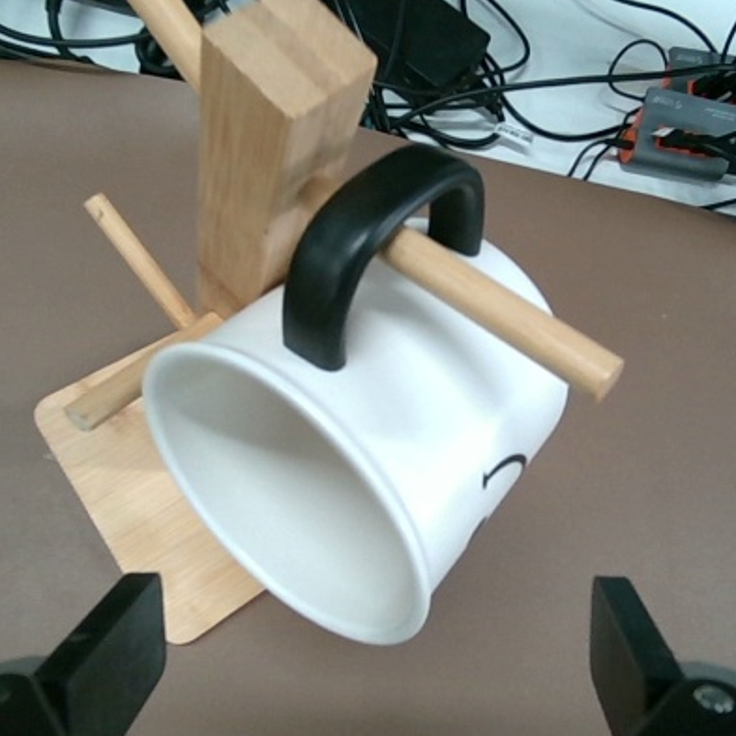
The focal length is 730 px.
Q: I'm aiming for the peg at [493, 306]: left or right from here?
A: right
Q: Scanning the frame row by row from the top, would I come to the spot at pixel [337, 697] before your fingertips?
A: no
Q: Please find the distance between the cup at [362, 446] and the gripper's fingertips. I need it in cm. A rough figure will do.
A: 4
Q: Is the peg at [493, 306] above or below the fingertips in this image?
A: above
